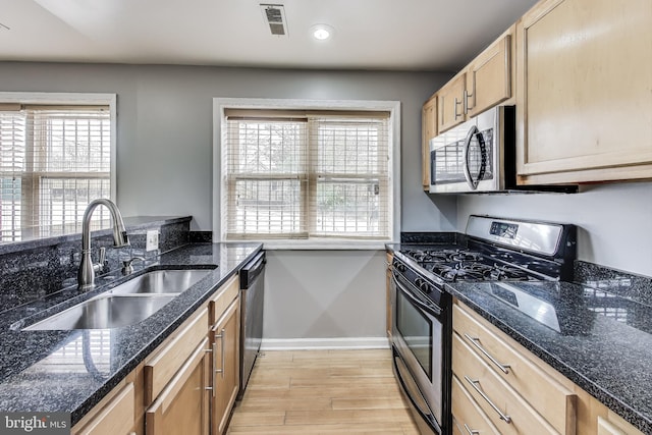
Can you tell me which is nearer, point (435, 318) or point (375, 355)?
point (435, 318)

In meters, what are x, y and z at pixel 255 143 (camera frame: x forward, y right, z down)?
(2.99, -0.61, -0.64)

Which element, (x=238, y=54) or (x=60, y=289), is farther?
(x=238, y=54)

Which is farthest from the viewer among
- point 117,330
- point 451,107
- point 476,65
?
point 451,107

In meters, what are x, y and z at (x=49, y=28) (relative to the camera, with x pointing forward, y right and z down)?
(2.28, -1.82, -1.24)

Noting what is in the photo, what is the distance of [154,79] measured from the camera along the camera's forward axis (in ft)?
9.39

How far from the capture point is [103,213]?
3.14 m

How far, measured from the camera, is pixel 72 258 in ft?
4.93

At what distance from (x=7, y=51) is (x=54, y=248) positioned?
88.8 inches

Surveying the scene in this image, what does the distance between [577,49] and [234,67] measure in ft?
7.97

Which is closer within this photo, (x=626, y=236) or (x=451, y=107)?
(x=626, y=236)

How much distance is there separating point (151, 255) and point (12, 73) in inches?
80.8

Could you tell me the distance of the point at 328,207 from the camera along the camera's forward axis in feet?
9.96

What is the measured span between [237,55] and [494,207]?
2203mm

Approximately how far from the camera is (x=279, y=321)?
295 cm

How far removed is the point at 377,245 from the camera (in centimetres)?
297

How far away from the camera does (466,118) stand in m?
2.11

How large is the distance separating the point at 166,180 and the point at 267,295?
1280mm

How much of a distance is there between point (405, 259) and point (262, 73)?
6.31 ft

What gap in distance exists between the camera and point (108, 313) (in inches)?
58.8

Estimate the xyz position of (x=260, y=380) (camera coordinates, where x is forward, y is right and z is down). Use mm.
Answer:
(2426, -459, 1139)

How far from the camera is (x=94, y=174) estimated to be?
9.51 ft

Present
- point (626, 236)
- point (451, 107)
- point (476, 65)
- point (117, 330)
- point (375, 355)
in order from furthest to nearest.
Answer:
1. point (375, 355)
2. point (451, 107)
3. point (476, 65)
4. point (626, 236)
5. point (117, 330)
